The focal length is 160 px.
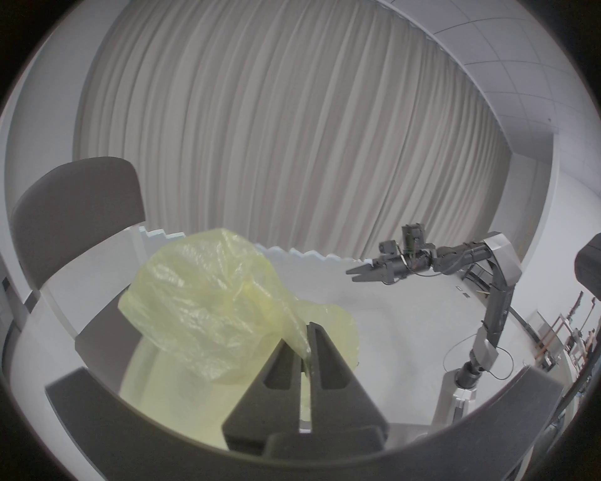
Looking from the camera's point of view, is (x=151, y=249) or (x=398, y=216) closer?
(x=151, y=249)

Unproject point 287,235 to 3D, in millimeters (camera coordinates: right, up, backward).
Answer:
(-135, 65, -1539)

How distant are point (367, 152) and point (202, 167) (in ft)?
4.569

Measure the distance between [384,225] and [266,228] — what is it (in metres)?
1.221

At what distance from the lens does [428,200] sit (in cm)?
153.7

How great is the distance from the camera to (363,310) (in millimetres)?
1137

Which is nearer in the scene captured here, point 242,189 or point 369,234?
point 242,189

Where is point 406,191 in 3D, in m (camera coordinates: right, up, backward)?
(1.084, 0.526, -1.465)

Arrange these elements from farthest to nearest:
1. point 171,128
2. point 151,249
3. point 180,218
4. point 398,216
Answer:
point 398,216
point 180,218
point 151,249
point 171,128

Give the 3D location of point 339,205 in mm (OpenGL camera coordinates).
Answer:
(348, 344, -1460)

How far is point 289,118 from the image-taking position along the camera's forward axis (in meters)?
1.076

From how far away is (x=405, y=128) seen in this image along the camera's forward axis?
1.155 metres

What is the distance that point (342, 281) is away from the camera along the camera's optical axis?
1.418 meters

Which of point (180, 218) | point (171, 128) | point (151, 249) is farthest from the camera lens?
point (180, 218)

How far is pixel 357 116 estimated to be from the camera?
1105 millimetres

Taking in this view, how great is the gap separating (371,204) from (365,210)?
82 mm

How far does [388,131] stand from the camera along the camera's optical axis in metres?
1.169

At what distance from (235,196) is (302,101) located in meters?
0.945

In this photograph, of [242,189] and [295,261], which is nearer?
[242,189]

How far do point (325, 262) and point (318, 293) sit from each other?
0.483m

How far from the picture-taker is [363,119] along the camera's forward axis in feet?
3.659

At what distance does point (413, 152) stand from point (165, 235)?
256.2 cm

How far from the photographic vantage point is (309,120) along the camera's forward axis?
109.6 cm
